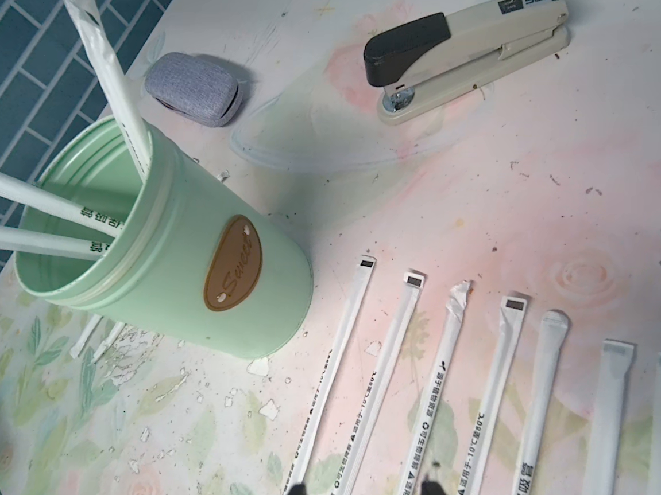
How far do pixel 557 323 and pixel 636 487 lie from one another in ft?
0.282

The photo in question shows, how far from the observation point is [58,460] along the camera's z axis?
0.382 meters

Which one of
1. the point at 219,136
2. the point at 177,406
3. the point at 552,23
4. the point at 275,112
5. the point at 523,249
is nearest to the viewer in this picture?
the point at 523,249

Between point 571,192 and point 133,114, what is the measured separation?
0.874 feet

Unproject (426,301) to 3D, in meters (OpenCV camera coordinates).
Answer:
(0.069, 0.037, 0.271)

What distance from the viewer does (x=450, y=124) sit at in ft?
1.053

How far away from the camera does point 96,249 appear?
248mm

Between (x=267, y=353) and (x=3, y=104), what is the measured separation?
22.18 inches

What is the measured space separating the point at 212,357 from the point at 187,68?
321 millimetres

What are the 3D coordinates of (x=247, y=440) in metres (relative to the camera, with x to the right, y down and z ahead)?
(-0.063, 0.139, 0.294)

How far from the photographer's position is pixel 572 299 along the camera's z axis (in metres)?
0.228

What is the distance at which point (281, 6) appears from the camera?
50.9cm

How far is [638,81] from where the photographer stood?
10.36 inches

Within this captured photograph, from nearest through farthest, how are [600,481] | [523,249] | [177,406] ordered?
[600,481] < [523,249] < [177,406]

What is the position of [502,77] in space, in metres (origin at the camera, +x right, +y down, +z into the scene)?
(0.140, -0.127, 0.315)

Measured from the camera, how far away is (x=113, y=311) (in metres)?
0.213

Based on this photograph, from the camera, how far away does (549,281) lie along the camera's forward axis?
239 millimetres

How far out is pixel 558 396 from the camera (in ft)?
0.696

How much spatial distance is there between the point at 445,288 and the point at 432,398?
71 millimetres

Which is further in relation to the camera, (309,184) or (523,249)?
(309,184)

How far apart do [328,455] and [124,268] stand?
0.565 feet

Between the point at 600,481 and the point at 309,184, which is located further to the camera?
the point at 309,184

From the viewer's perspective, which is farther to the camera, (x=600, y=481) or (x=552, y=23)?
(x=552, y=23)
